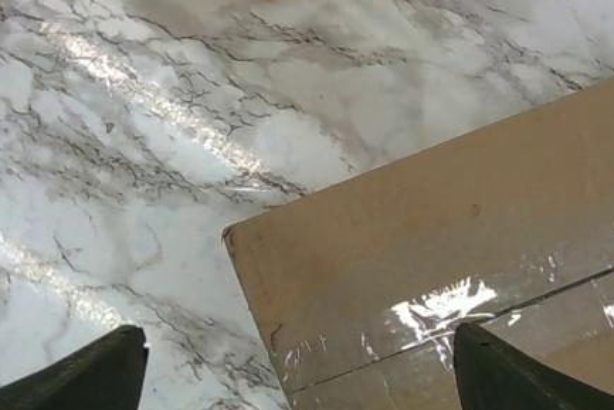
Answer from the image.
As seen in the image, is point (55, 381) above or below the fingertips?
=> below
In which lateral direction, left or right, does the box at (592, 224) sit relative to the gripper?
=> right
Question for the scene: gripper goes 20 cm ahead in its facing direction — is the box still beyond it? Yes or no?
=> no
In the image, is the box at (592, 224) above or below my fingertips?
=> above
